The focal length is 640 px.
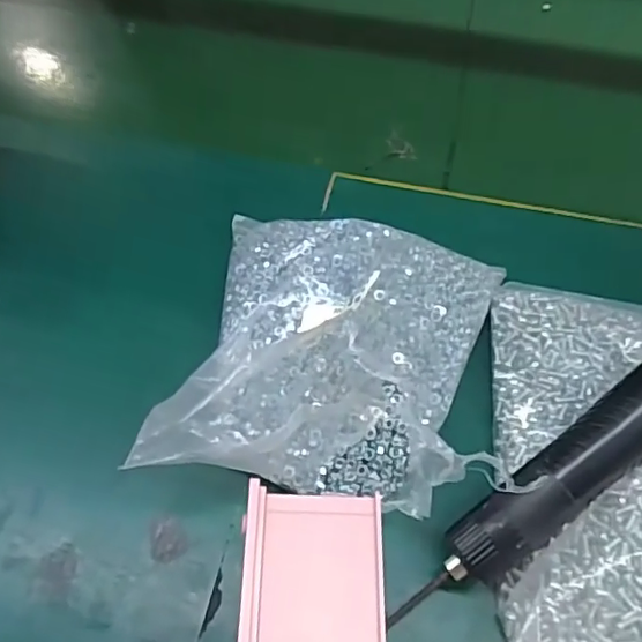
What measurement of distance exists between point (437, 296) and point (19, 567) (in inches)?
11.04

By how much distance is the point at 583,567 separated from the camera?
0.33m

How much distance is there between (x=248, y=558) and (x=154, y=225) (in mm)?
403

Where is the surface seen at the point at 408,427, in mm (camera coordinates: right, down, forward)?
(50, 61, 368)

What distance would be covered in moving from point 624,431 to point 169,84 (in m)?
0.54

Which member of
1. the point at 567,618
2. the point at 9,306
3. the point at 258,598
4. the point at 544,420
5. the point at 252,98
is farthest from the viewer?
the point at 252,98

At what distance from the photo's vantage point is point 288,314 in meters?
0.39

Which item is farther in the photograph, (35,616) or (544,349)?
(544,349)

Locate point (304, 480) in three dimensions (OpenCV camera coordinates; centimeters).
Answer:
(-1.0, 9.1, 36.7)

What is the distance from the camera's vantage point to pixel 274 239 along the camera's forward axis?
43.2 cm

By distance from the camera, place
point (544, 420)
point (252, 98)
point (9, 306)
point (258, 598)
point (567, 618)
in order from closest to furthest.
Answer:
point (258, 598) → point (567, 618) → point (544, 420) → point (9, 306) → point (252, 98)

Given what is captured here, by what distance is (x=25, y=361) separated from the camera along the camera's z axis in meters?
0.48

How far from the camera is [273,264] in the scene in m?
0.41

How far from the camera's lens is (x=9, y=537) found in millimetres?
356

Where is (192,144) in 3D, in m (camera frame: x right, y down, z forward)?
(-0.134, -0.184, 0.671)

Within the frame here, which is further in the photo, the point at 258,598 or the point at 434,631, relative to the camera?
the point at 434,631

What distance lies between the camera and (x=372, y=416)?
1.222 feet

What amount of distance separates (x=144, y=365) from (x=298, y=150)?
29.1 centimetres

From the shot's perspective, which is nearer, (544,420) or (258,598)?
(258,598)

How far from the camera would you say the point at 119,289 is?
55.5 centimetres

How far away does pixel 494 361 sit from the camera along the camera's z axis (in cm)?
40.9

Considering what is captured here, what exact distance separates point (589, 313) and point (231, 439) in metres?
0.25

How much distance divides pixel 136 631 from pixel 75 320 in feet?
0.88
